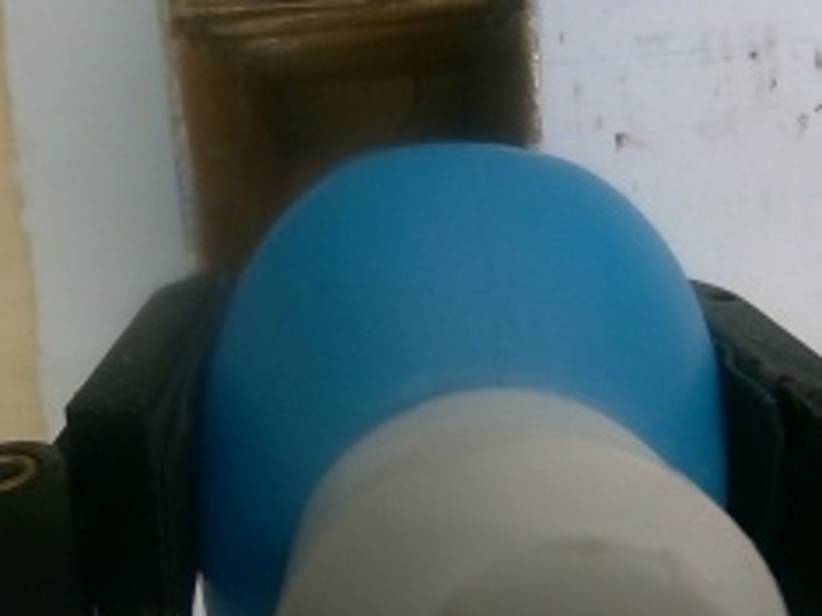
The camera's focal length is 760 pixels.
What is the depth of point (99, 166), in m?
0.393
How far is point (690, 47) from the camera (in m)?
0.372
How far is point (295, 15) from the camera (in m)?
0.237
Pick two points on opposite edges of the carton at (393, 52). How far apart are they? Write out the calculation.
Actual size ≈ 10.3 cm
Opposite edges: (169, 62), (533, 46)
Apparent size = √((533 − 169)² + (62 − 46)²) = 364 px
